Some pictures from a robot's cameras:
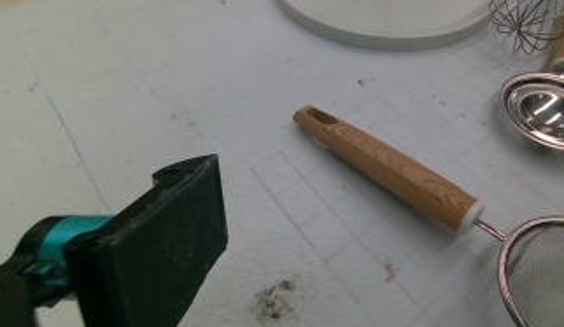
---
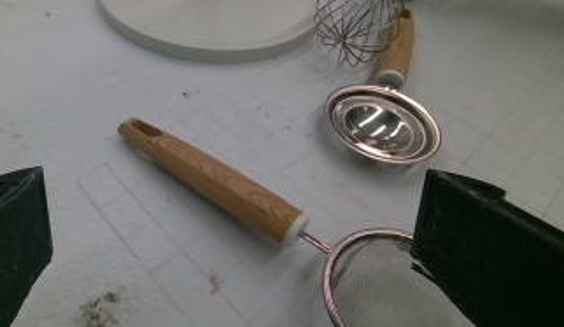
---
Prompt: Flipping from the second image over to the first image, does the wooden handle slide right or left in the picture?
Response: Right.

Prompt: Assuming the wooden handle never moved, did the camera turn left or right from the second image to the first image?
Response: Left.

